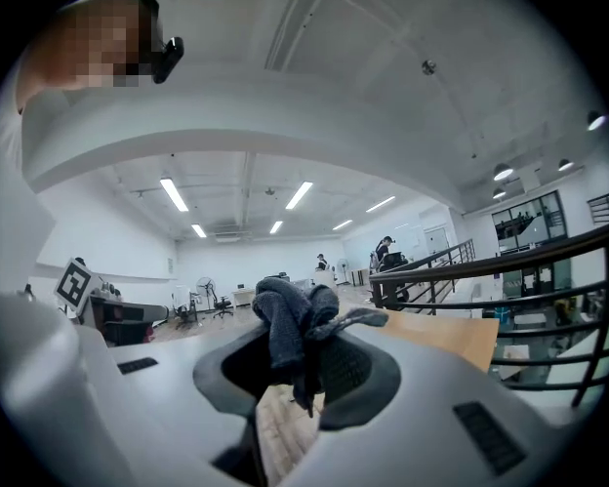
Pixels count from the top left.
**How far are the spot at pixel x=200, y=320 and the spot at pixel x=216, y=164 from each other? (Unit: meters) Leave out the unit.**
4.16

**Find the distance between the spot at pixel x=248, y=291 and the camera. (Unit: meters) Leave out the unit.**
4.97

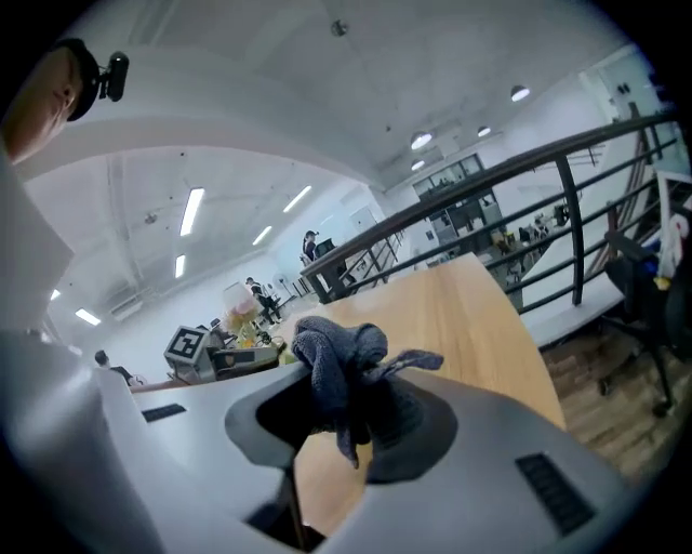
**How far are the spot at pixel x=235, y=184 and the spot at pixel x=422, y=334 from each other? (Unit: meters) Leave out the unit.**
4.28

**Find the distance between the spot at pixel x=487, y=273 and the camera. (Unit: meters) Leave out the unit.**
0.40

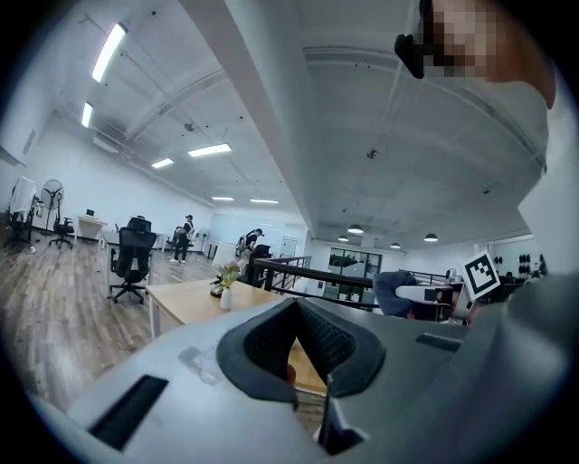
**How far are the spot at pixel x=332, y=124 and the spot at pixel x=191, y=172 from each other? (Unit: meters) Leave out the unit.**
5.15

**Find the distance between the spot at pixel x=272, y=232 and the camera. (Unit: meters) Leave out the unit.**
5.58

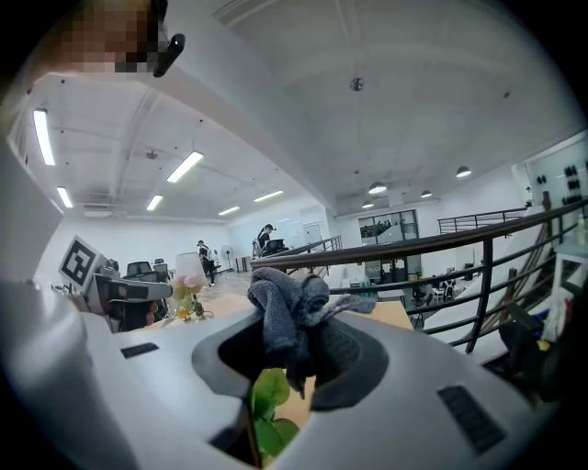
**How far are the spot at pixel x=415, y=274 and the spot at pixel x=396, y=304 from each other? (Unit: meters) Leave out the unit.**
7.19

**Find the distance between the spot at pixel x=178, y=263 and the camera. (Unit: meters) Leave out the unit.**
0.52

